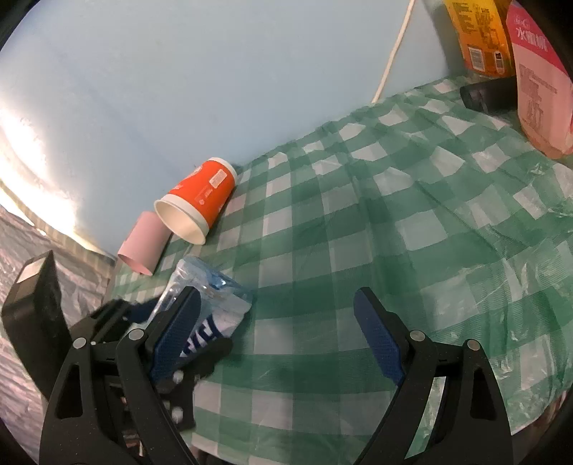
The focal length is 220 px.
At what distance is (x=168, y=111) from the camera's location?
0.28m

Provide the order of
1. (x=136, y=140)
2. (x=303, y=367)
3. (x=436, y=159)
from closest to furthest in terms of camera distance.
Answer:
(x=303, y=367) → (x=436, y=159) → (x=136, y=140)

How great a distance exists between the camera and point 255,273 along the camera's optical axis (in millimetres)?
213

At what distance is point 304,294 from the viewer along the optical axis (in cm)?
17.1

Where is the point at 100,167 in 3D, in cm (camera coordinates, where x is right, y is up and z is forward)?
(-39.1, 14.4, 35.0)

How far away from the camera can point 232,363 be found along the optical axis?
0.544ft

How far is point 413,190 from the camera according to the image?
0.16 m

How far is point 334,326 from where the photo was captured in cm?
14.2

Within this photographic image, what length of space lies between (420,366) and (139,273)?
47.1 cm

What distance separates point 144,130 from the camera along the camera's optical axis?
11.95 inches

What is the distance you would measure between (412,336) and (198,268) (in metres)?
0.15

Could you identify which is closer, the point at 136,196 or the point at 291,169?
the point at 291,169

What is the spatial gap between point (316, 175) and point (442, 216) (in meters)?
0.15

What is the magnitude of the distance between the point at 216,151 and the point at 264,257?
230mm

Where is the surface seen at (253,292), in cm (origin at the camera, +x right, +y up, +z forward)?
(-2.3, -5.6, 20.0)

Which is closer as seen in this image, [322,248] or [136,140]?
[322,248]

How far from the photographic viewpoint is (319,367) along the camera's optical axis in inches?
5.10
